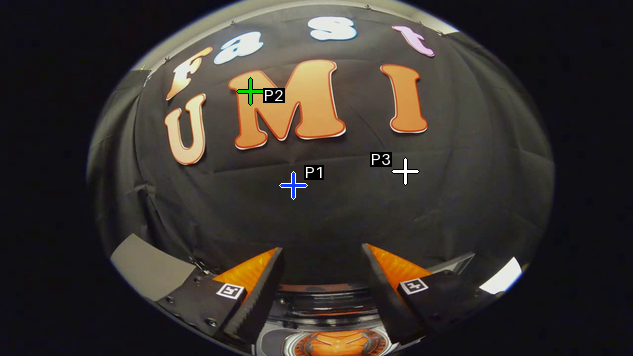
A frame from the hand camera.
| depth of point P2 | 418 millimeters. |
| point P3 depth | 516 millimeters. |
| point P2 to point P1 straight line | 412 millimeters. |
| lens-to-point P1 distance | 532 millimeters. |
